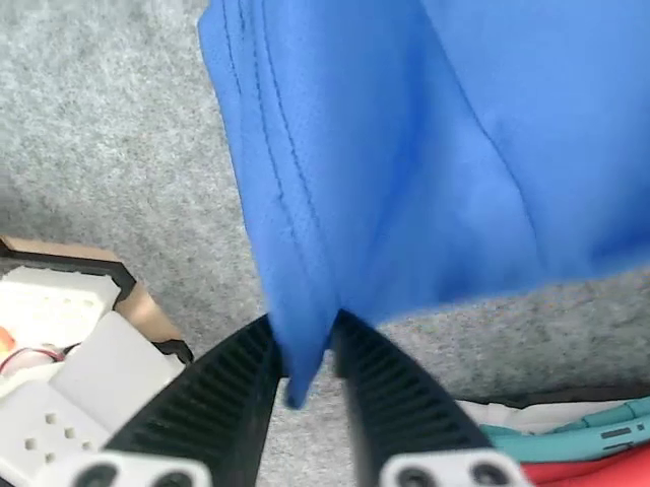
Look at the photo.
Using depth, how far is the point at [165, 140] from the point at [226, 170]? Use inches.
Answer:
1.1
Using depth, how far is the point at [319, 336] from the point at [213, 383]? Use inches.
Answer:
1.6
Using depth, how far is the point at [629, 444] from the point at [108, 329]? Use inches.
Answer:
9.3
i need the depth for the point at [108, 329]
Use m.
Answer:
0.219
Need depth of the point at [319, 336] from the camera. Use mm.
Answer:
131
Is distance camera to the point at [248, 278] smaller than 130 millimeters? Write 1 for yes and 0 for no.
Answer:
0
